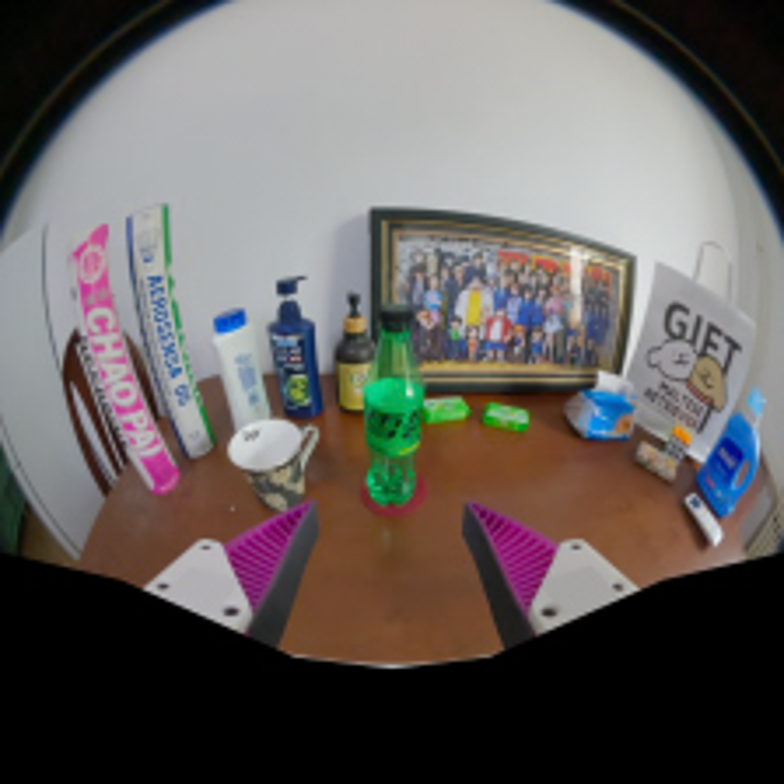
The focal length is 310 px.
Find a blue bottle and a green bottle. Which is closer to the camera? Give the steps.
Blue bottle: pixel (292, 337), depth ~ 45.3 cm
Green bottle: pixel (393, 386), depth ~ 28.1 cm
Depths: 28.1 < 45.3
Closer: green bottle
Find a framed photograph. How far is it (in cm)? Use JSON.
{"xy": [498, 306], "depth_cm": 55.6}
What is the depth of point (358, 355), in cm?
49.2
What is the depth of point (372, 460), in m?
0.340
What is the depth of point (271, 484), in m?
0.326
